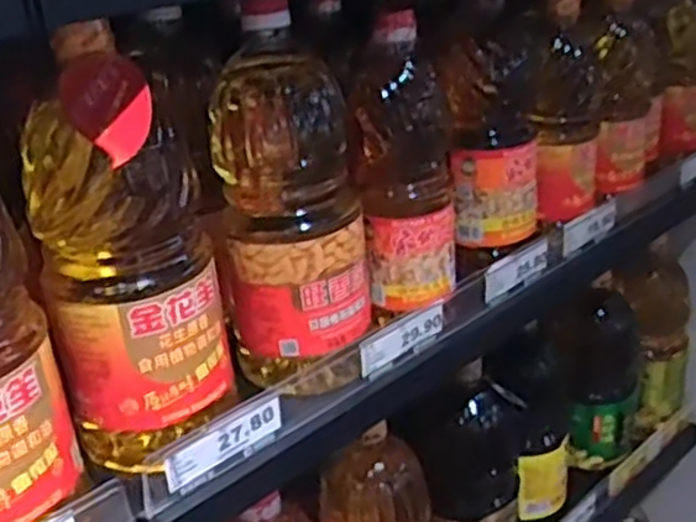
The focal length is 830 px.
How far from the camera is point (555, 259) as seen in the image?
0.772 meters

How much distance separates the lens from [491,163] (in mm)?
705

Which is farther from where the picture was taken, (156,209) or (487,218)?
(487,218)

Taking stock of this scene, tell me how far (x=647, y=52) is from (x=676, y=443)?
0.571 m

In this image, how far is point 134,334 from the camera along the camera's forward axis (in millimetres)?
500

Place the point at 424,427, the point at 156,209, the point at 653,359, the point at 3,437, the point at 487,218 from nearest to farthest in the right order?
the point at 3,437 < the point at 156,209 < the point at 487,218 < the point at 424,427 < the point at 653,359

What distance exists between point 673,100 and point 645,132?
0.113m

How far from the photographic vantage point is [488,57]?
0.675 metres

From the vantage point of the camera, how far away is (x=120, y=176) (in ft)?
1.571

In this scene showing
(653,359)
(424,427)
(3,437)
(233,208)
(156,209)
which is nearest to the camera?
(3,437)

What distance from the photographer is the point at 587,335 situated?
95.4 centimetres

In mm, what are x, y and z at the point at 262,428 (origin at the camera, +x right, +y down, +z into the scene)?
(-57, 112, 558)

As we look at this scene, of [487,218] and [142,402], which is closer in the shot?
[142,402]

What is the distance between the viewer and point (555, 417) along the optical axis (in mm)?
940

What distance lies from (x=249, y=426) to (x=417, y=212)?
0.705 ft

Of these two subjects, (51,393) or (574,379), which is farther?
(574,379)

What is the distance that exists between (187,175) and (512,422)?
0.472 m

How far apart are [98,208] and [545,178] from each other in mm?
438

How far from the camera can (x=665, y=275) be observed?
1013mm

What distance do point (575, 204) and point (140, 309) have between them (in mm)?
452

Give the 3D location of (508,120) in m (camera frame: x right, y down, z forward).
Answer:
(0.138, -0.121, 0.716)

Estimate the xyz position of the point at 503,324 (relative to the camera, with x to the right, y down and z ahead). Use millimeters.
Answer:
(160, 65, 855)

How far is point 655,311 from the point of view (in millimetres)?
1051
